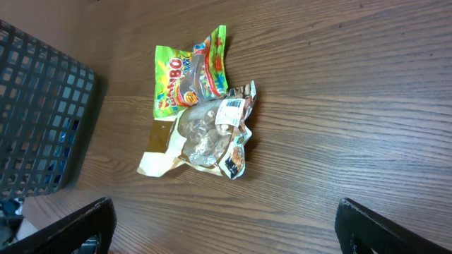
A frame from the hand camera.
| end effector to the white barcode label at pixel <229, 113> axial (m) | 0.255 |
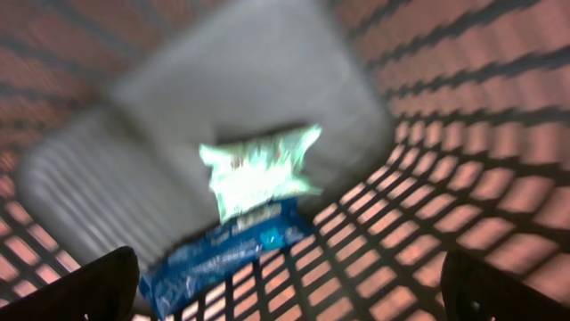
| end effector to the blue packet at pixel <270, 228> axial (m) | 0.163 |
